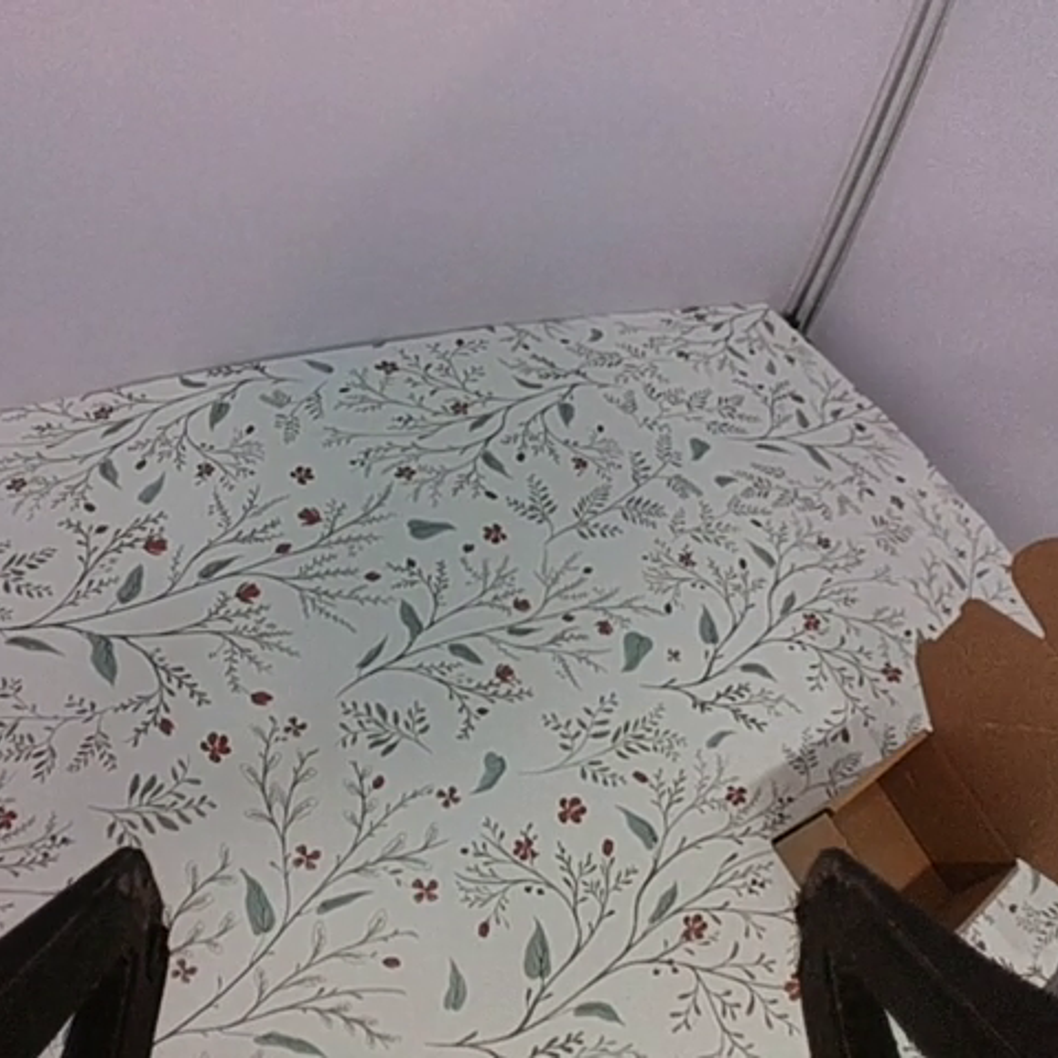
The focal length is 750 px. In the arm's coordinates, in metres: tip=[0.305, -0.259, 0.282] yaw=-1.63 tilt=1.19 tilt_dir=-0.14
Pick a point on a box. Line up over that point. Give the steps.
Box: at (1052, 726)
Going straight down, the gripper lands at: (367, 1029)
Error right in the picture ≈ 0.340 m
Error up in the picture ≈ 0.105 m
Picture right, in the arm's axes = (cos(yaw), sin(yaw)) = (cos(-1.63), sin(-1.63)) = (-0.059, -0.998)
Picture up, in the arm's axes = (-sin(yaw), cos(yaw)) = (0.998, -0.059)
Move = error right * picture right + error up * picture up = 0.340 * (-0.059, -0.998) + 0.105 * (0.998, -0.059) = (0.085, -0.346) m
Goal = tip + move = (0.305, -0.259) + (0.085, -0.346) = (0.390, -0.605) m
Distance to move = sqrt(0.085^2 + (-0.346)^2) = 0.356 m
Lined up before moving (within 0.02 m)? 0.356 >= 0.02, so no
